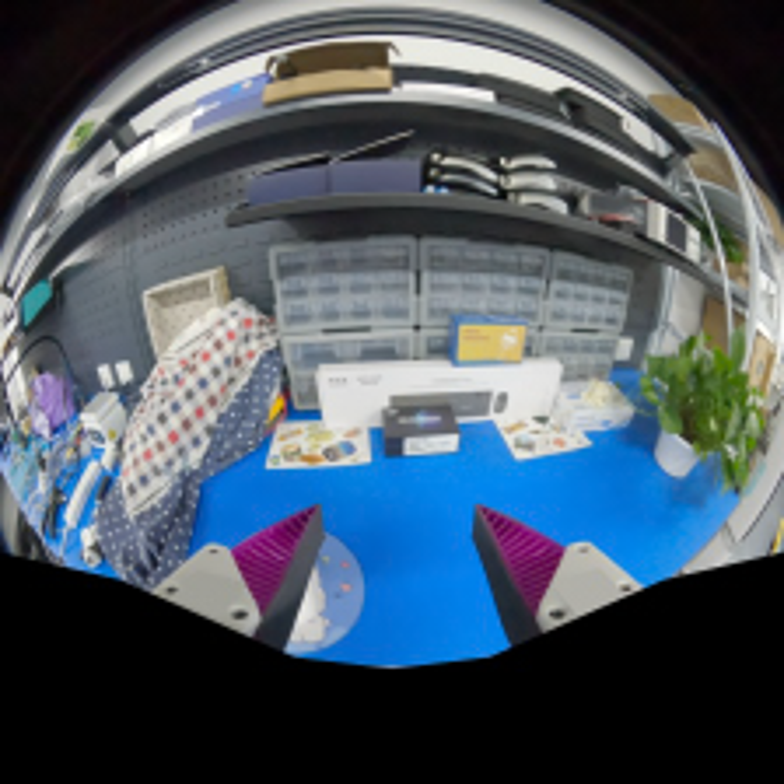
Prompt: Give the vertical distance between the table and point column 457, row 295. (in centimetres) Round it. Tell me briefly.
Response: It's 27 centimetres up.

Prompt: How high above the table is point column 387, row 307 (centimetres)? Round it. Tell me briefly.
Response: It's 24 centimetres up.

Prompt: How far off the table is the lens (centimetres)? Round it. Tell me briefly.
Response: It's 41 centimetres up.

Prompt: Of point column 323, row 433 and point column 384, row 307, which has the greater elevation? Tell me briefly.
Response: Point column 384, row 307 is higher.

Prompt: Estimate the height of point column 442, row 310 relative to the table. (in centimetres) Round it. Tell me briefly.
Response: Its height is 24 centimetres.

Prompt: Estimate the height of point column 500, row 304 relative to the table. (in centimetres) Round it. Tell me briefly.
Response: It's 25 centimetres up.

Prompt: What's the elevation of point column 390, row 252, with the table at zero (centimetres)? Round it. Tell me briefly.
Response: Its height is 35 centimetres.

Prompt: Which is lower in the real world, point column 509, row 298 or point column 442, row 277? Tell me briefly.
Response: Point column 509, row 298 is lower.

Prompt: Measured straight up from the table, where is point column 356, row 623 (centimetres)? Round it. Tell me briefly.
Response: Its height is 0 centimetres.

